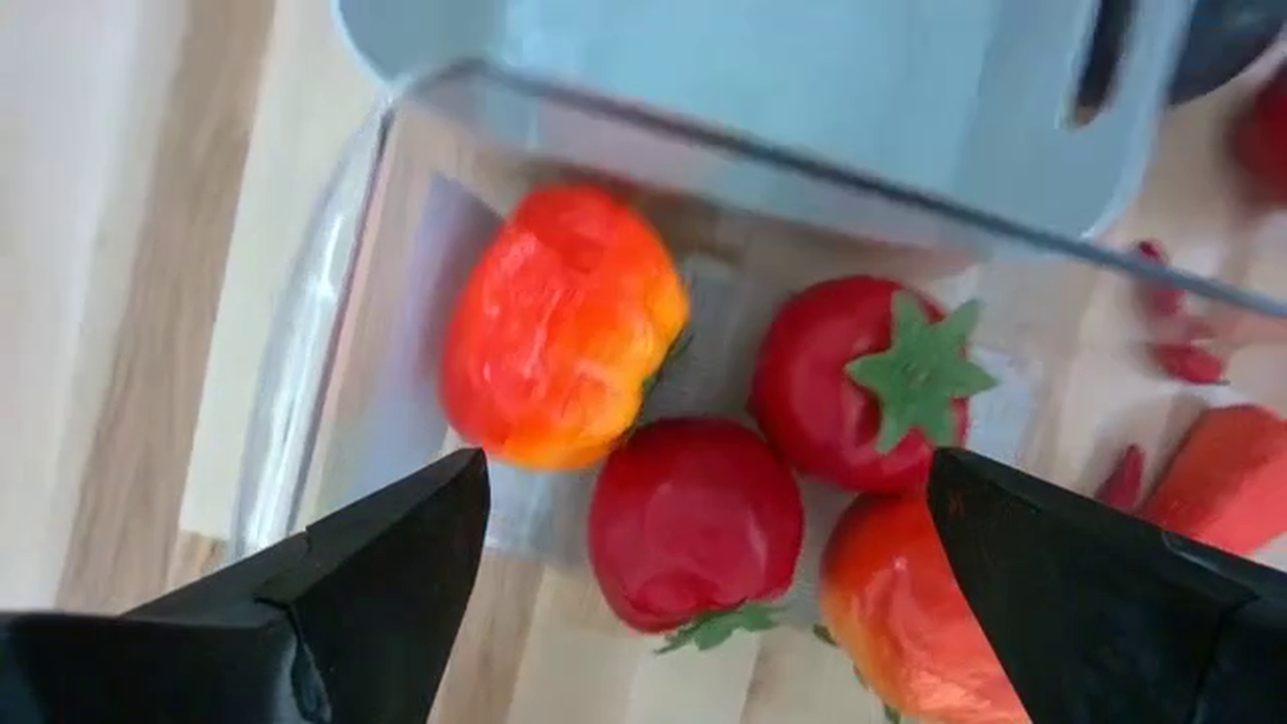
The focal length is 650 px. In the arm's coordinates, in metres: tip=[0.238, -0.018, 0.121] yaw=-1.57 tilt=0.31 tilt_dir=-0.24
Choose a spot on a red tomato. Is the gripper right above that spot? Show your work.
Red tomato: pixel (694, 505)
Going straight down, the gripper lands at: (664, 422)
Gap right in the image ≈ 0.007 m
Gap up in the image ≈ -0.020 m
Image right, in the arm's axes = (cos(yaw), sin(yaw)) = (cos(-1.57), sin(-1.57)) = (0.001, -1.000)
Image up, in the arm's axes = (-sin(yaw), cos(yaw)) = (1.000, 0.001)
Move = gap right · image right + gap up · image up = 0.007 · (0.001, -1.000) + (-0.020) · (1.000, 0.001) = (-0.020, -0.007) m
New position = tip + move = (0.238, -0.018) + (-0.020, -0.007) = (0.218, -0.025) m
Distance to move = √((-0.020)² + (-0.007)²) = 0.021 m
Lined up (within 0.02 m)? 0.021 ≥ 0.02, so no
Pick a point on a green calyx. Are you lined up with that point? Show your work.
Green calyx: pixel (917, 375)
Going straight down, the gripper lands at: (664, 422)
Gap right in the image ≈ 0.065 m
Gap up in the image ≈ 0.015 m
Image right, in the arm's axes = (cos(yaw), sin(yaw)) = (cos(-1.57), sin(-1.57)) = (0.001, -1.000)
Image up, in the arm's axes = (-sin(yaw), cos(yaw)) = (1.000, 0.001)
Move = gap right · image right + gap up · image up = 0.065 · (0.001, -1.000) + 0.015 · (1.000, 0.001) = (0.015, -0.065) m
New position = tip + move = (0.238, -0.018) + (0.015, -0.065) = (0.253, -0.083) m
Distance to move = √(0.015² + (-0.065)²) = 0.067 m
Lined up (within 0.02 m)? 0.067 ≥ 0.02, so no
